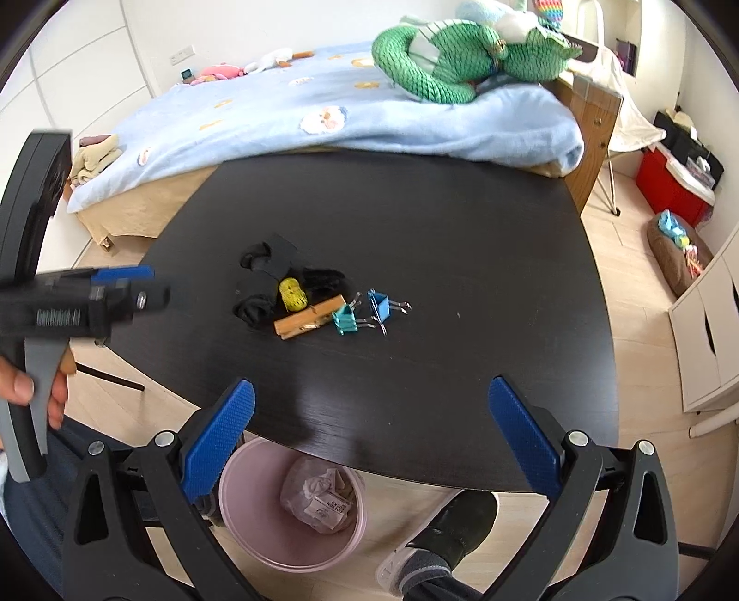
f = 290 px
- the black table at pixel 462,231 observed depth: 27.5 cm
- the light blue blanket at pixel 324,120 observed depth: 39.5 cm
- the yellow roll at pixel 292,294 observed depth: 23.6 cm
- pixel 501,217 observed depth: 28.3 cm
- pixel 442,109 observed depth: 35.7 cm
